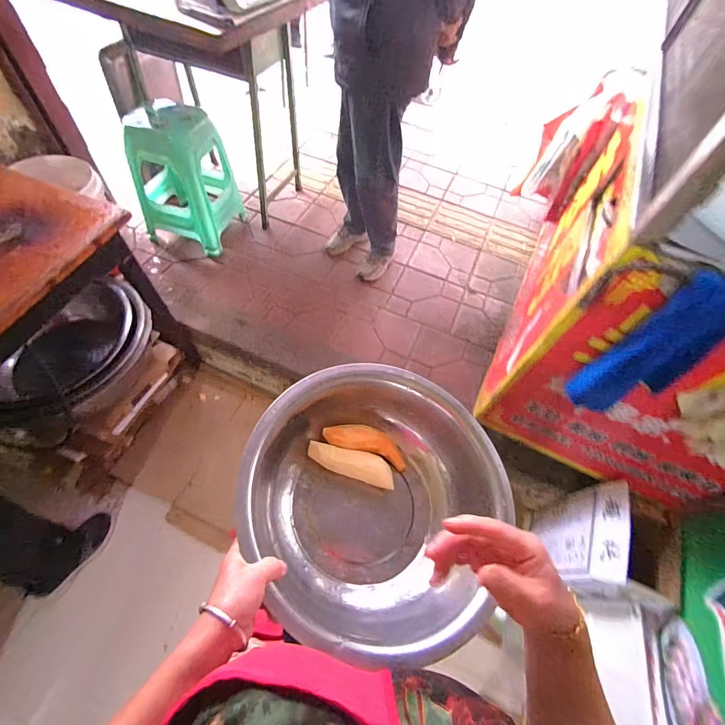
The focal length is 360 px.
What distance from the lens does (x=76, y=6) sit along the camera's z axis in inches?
46.37

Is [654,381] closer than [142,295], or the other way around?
[654,381]

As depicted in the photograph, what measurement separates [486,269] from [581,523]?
1.135m

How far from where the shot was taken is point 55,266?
0.844 metres

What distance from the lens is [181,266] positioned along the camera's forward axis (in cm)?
153.0

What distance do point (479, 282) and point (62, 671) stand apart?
80.00 inches

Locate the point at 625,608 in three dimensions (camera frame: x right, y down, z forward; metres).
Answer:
(0.690, 0.649, 0.931)

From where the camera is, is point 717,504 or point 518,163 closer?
point 717,504

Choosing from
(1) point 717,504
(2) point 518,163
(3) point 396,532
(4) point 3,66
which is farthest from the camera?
(2) point 518,163

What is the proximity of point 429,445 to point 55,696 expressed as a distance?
134.5 cm

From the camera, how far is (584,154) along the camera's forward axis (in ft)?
4.208

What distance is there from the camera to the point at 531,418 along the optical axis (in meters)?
1.028

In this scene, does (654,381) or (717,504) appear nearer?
(654,381)

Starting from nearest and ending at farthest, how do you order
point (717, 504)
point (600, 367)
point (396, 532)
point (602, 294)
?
1. point (396, 532)
2. point (602, 294)
3. point (600, 367)
4. point (717, 504)

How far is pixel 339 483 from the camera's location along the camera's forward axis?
57.8cm

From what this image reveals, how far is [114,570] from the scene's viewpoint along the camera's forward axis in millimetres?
1135

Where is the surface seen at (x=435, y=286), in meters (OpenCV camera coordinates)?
(0.322, -0.337, 1.629)

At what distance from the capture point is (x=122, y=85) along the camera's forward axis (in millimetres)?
1375

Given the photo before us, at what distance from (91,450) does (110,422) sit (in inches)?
4.39

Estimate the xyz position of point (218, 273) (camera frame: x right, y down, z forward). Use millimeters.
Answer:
(-610, -370, 1504)

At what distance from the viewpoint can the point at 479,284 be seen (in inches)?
65.94

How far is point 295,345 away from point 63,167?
1048mm

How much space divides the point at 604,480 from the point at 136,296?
1.581 metres
